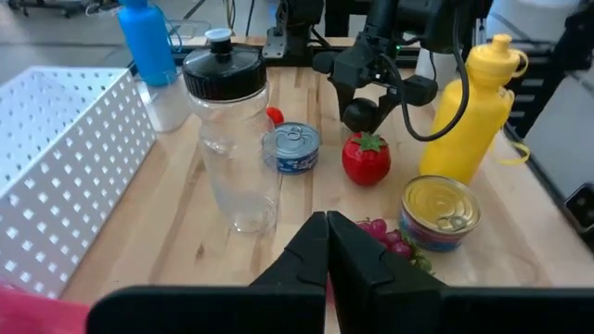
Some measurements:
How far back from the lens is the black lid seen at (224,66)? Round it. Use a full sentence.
The z-distance from the camera to the black lid seen at (224,66) is 23 centimeters.

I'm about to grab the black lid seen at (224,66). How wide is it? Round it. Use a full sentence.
Width-wise, the black lid seen at (224,66) comes in at 6 centimeters.

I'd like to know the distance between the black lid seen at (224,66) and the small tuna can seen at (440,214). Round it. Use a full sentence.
The vector from the black lid seen at (224,66) to the small tuna can seen at (440,214) has a length of 27 centimeters.

